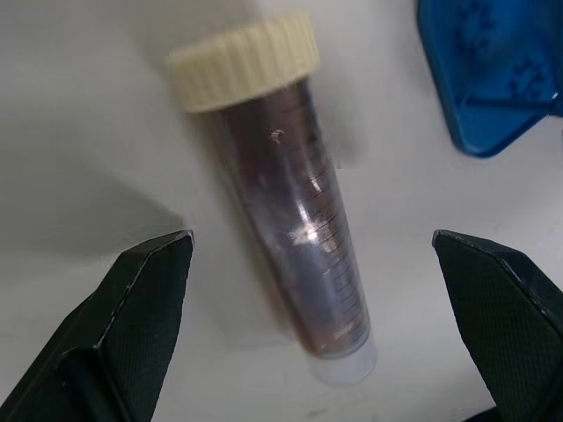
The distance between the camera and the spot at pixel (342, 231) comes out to 5 in.
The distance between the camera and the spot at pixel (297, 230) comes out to 4 in.
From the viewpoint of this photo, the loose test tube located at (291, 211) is 4 in away.
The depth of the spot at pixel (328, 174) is 4 in.
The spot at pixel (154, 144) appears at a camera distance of 4 in.
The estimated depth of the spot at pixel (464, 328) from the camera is 3 in.
